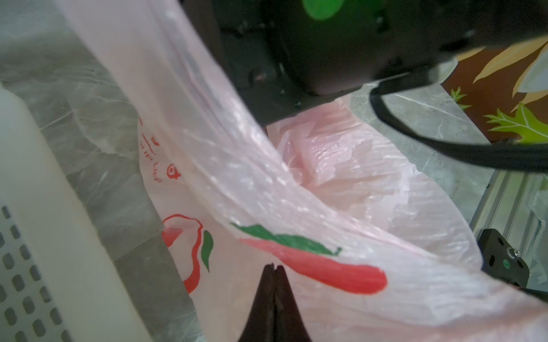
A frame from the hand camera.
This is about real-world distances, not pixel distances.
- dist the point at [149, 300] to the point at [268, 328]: 14.0 centimeters
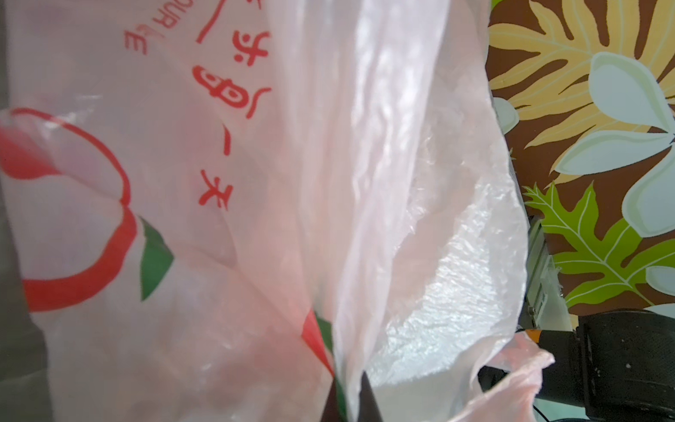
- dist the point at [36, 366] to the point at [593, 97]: 61.4 centimeters
